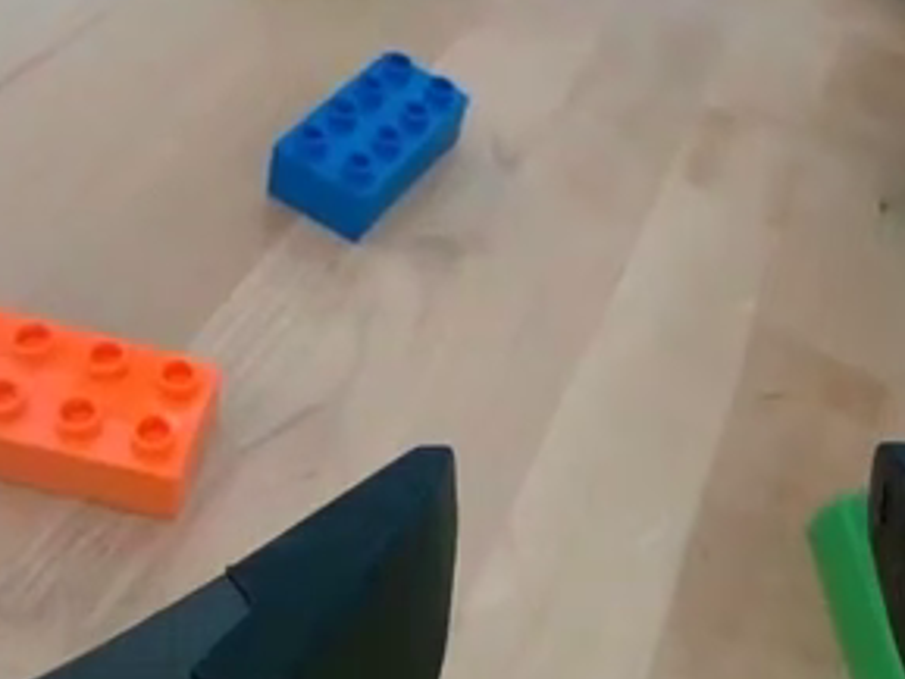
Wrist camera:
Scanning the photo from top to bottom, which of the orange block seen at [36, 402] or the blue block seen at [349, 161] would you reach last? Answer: The orange block
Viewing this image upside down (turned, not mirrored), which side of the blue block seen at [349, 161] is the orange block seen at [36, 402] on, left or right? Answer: Right
